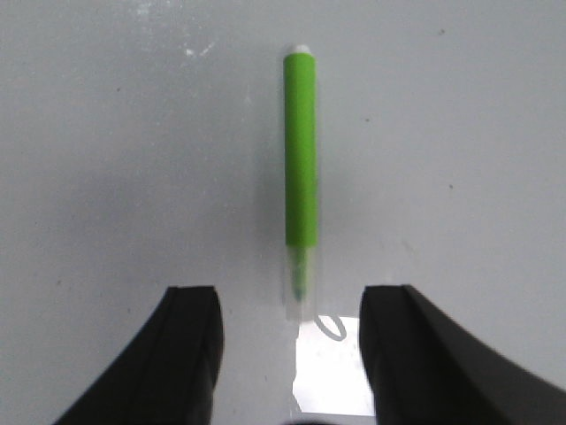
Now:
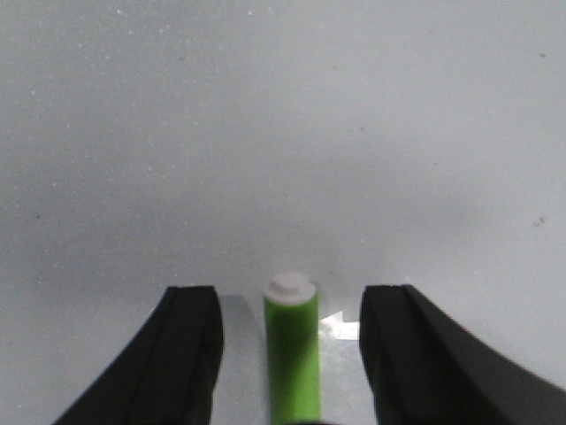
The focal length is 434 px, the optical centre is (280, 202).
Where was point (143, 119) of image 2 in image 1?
out of view
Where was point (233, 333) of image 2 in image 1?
[260, 100]
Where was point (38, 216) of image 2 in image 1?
[155, 24]
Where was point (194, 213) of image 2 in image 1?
[241, 27]
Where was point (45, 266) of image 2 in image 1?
[155, 53]
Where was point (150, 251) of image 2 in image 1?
[215, 48]
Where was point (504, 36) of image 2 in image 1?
out of view
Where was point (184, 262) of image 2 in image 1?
[234, 55]
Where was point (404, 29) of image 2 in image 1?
out of view
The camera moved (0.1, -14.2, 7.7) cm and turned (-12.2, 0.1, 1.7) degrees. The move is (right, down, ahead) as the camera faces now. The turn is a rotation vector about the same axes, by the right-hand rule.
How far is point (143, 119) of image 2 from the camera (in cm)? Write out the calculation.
Same point in image 1: out of view, so can't triangulate
Depth ~ 12.6 cm
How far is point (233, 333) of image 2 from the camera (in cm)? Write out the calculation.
Same point in image 1: (260, 100)
Lens distortion: small
Without the rotation = (260, 100) rotated by (12.2, -0.1, -1.7) degrees = (253, -4)
Disparity in y = -4 - 333 = -337 px
Pixels from centre = -4 - 202 = -206 px
Depth = (focal length * move down - pixels from centre * move ahead) / disparity = (434 * (-14.2) - (-206) * 7.7) / (-337) = (-6162.8 - (-1586.2)) / (-337) = -4576.6 / (-337) = 13.6 cm
